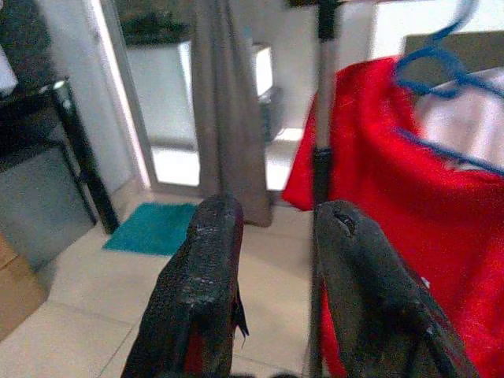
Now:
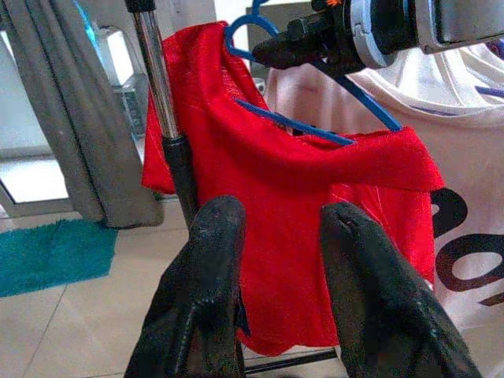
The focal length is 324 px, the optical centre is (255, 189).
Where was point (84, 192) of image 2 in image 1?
[212, 183]
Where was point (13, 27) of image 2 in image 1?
[196, 39]
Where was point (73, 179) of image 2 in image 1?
[206, 170]
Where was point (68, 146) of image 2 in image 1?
[211, 142]
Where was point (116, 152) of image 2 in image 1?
[247, 154]
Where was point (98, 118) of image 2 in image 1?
[240, 122]
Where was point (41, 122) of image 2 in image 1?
[195, 119]
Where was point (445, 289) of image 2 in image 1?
out of view
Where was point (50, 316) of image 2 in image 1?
hidden
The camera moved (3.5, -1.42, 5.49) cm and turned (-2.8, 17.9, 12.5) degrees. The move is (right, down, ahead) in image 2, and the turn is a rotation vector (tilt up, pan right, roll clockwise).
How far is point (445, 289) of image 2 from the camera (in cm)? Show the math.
Match in image 1: out of view, so can't triangulate
Depth by eye ≈ 41.0 cm
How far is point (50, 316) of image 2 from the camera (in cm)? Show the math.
Match in image 1: hidden, so can't triangulate
Depth by eye ≈ 103.3 cm
